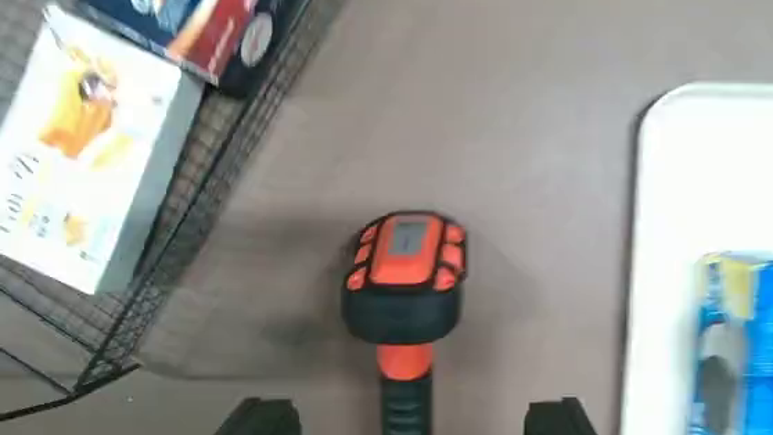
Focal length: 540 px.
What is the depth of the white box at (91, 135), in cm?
33.2
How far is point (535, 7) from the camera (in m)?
0.345
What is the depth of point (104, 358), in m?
0.381
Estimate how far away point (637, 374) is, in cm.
36.4
